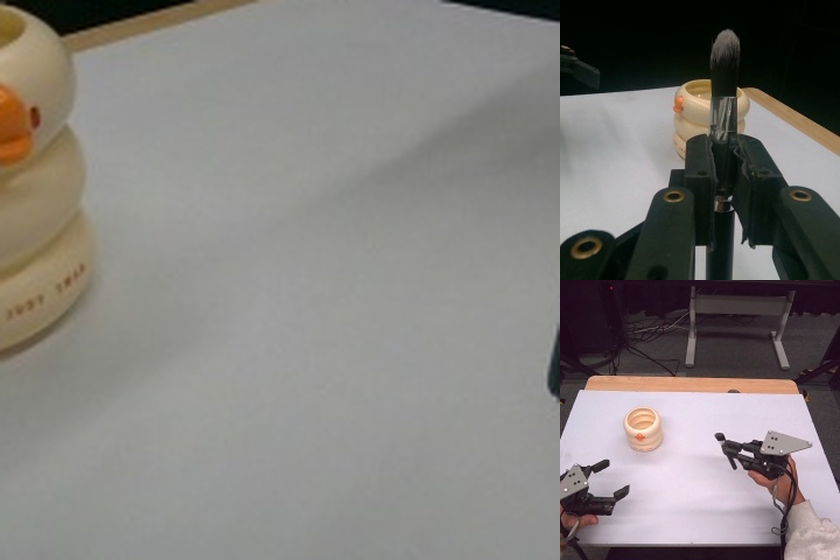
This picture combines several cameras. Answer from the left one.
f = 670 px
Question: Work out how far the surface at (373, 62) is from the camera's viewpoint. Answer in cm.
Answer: Roughly 49.4 centimetres.

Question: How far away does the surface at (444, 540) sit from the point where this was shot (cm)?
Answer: I'd say 17.8 centimetres.

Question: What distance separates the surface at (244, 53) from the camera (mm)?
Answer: Estimated at 500 millimetres.

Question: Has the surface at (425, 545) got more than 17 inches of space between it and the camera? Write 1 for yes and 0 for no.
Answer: 0

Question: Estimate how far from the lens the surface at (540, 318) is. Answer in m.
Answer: Close to 0.259 metres.

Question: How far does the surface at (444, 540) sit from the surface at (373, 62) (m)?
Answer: approx 0.389 metres

